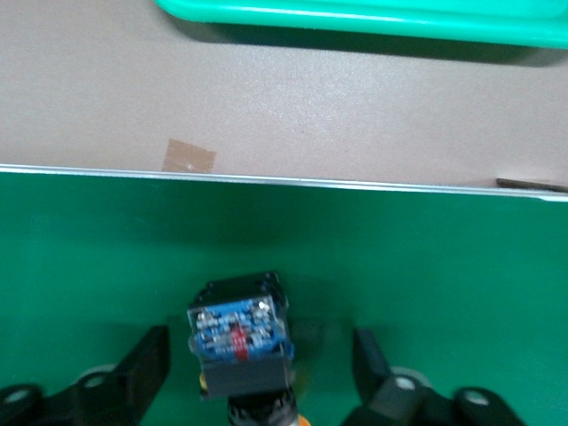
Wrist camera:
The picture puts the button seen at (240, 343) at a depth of 12 cm.
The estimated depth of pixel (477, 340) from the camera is 15 cm.
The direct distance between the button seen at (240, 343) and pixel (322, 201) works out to 6 cm.
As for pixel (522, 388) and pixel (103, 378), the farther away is pixel (522, 388).
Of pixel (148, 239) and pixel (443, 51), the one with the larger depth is pixel (443, 51).
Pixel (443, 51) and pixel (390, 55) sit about 3 cm from each other.
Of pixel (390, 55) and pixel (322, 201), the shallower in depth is pixel (322, 201).
